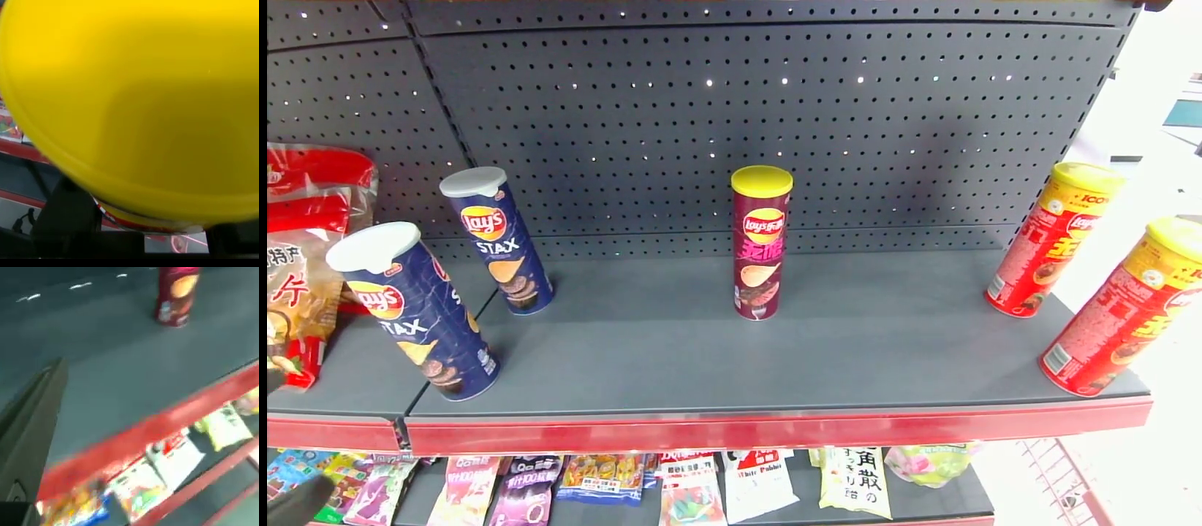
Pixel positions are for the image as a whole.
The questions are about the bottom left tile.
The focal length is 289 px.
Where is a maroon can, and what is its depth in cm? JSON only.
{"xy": [180, 271], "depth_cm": 45.4}
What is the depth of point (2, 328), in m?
0.487
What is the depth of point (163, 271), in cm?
46.8
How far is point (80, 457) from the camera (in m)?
0.335
